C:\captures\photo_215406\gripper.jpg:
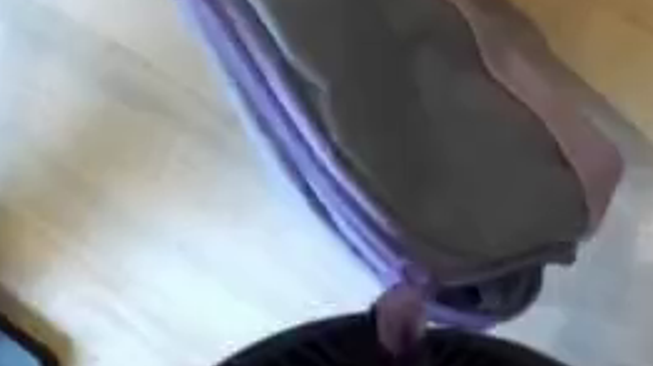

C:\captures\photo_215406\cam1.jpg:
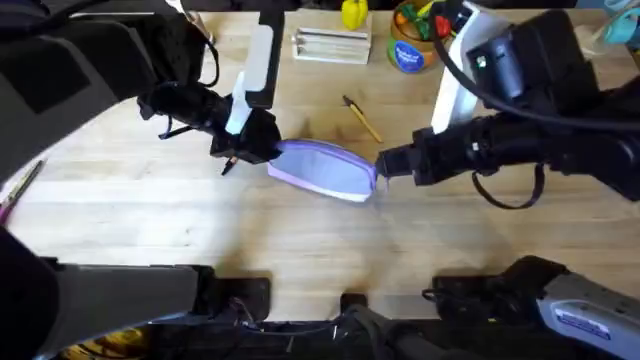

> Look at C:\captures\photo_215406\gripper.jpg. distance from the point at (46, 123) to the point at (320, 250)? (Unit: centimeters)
15.6 cm
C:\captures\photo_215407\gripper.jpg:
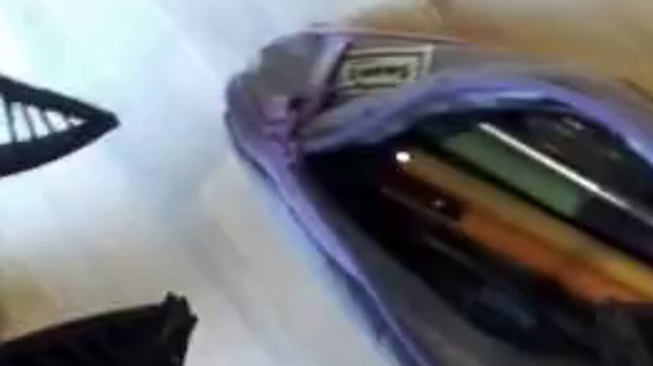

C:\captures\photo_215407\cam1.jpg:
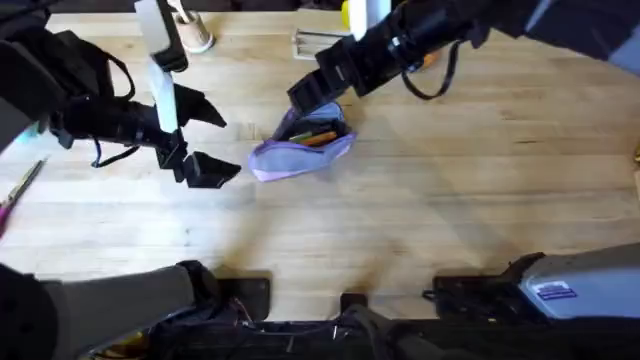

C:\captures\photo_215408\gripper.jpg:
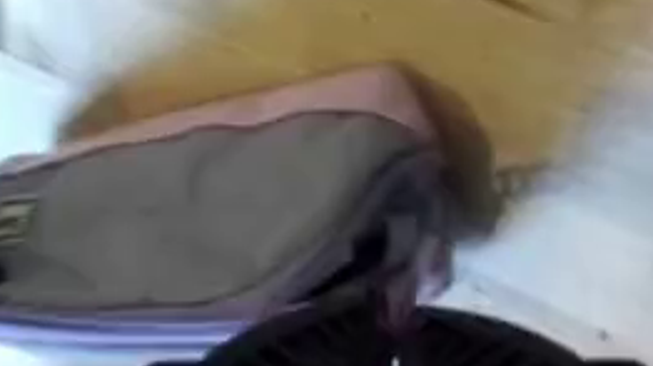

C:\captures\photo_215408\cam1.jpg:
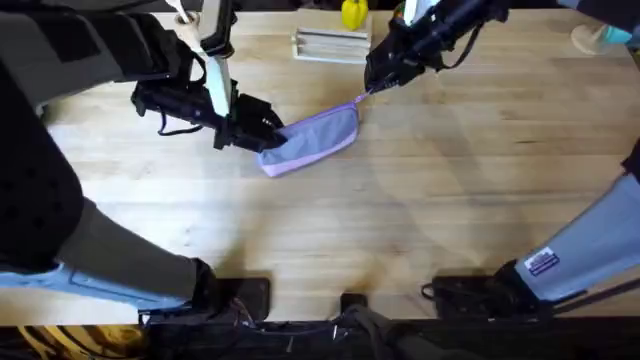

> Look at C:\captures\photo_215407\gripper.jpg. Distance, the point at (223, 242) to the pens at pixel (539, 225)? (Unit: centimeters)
15.8 cm
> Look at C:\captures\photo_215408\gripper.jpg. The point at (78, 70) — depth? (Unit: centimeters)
38.9 cm
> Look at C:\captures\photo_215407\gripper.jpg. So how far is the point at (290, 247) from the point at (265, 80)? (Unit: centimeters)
9.5 cm
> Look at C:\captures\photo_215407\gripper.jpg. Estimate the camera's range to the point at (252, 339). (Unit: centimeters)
40.9 cm
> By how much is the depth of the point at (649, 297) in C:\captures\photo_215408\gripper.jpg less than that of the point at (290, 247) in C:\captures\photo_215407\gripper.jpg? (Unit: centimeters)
12.2 cm
